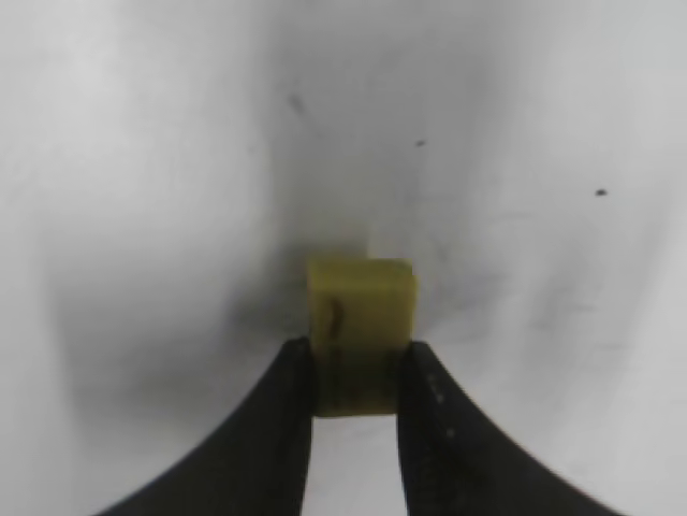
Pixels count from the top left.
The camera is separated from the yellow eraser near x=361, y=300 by 11 cm.
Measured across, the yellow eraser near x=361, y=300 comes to 2 cm.
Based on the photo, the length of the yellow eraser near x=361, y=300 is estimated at 4 cm.
